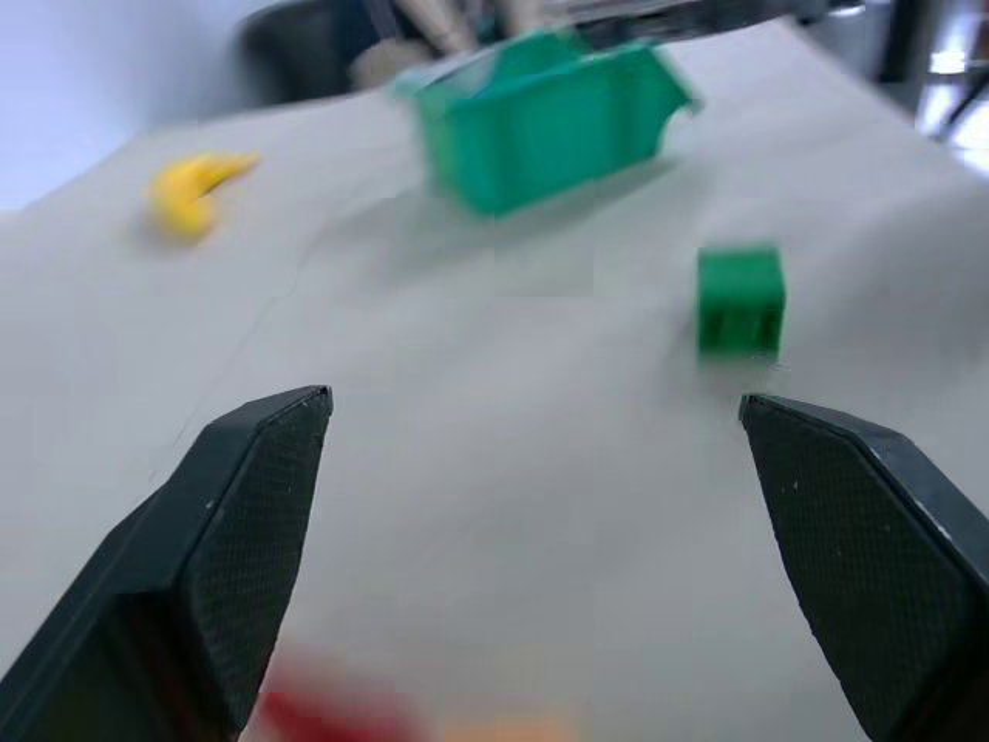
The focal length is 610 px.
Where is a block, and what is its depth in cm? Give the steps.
Pixel: (740, 302)
Edges: (697, 303), (784, 303)
Size in pixels = 784 − 697 = 87 px
True size ≈ 3.2 cm
Depth = focal length × true size ÷ size in pixels = 610 × 3.2 ÷ 87 = 22.4 cm
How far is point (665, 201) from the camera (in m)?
0.380
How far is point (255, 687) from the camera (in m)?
0.069
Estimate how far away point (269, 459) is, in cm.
7.5
